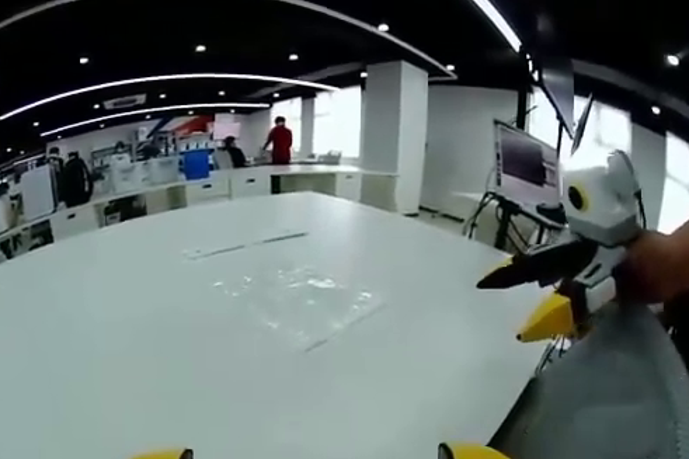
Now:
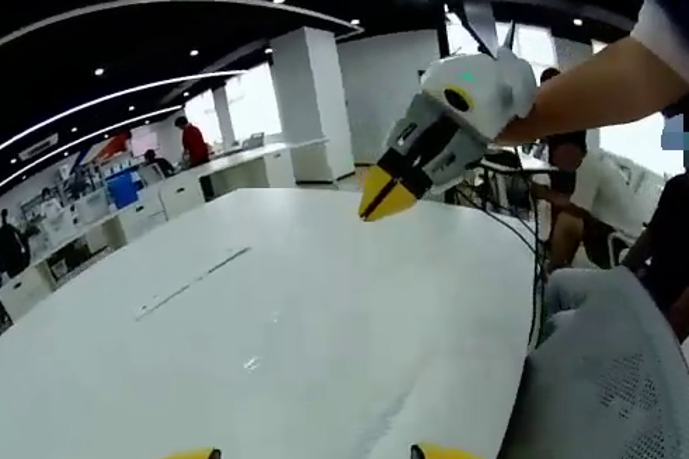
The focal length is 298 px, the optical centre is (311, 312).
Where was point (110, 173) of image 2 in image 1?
[185, 148]
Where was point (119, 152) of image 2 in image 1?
[200, 131]
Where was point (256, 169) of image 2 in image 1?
[326, 183]
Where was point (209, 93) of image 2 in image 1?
[299, 101]
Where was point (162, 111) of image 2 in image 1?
[250, 105]
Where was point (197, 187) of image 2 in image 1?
[266, 182]
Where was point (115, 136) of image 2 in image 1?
[199, 116]
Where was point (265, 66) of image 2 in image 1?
[358, 89]
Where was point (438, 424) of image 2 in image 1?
[441, 399]
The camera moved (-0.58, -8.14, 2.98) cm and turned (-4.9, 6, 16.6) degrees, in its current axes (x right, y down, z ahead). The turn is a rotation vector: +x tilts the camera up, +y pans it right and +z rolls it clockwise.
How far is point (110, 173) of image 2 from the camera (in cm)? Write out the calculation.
Match in image 1: (185, 148)
Lens distortion: too large to triangulate
Depth ≈ 483.5 cm
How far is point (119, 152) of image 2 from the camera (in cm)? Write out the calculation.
Match in image 1: (200, 131)
Lens distortion: too large to triangulate
Depth ≈ 483.8 cm
